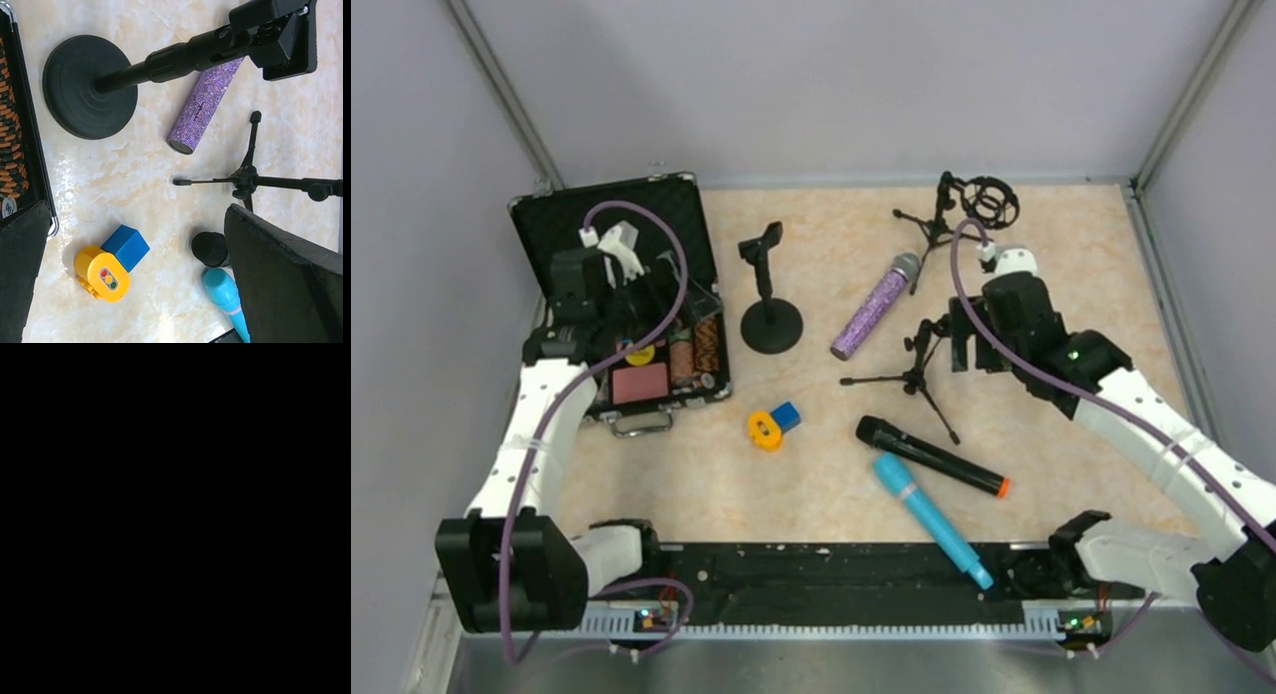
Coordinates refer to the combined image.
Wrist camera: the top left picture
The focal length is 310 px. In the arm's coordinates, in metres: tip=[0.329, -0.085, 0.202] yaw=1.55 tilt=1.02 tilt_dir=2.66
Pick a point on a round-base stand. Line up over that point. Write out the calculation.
Round-base stand: pixel (92, 86)
Spot straight below the gripper: (31, 192)
Error right in the image: about 0.064 m
Error up in the image: about 0.106 m
Image right, in the arm's axes = (cos(yaw), sin(yaw)) = (cos(1.55), sin(1.55)) = (0.021, 1.000)
Image up, in the arm's axes = (-sin(yaw), cos(yaw)) = (-1.000, 0.021)
Move = error right * image right + error up * image up = 0.064 * (0.021, 1.000) + 0.106 * (-1.000, 0.021) = (-0.105, 0.066) m
Target = tip + move = (0.329, -0.085) + (-0.105, 0.066) = (0.224, -0.019) m
Length of the move = sqrt((-0.105)^2 + 0.066^2) = 0.124 m
Lined up to begin with (within 0.02 m)? 0.124 >= 0.02, so no
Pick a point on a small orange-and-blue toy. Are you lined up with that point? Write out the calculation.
Small orange-and-blue toy: pixel (111, 264)
Spot straight below the gripper: (31, 192)
Error right in the image: about 0.087 m
Error up in the image: about -0.080 m
Image right, in the arm's axes = (cos(yaw), sin(yaw)) = (cos(1.55), sin(1.55)) = (0.021, 1.000)
Image up, in the arm's axes = (-sin(yaw), cos(yaw)) = (-1.000, 0.021)
Move = error right * image right + error up * image up = 0.087 * (0.021, 1.000) + (-0.080) * (-1.000, 0.021) = (0.082, 0.085) m
Target = tip + move = (0.329, -0.085) + (0.082, 0.085) = (0.411, 0.000) m
Length of the move = sqrt(0.082^2 + 0.085^2) = 0.118 m
Lined up (within 0.02 m)? 0.118 >= 0.02, so no
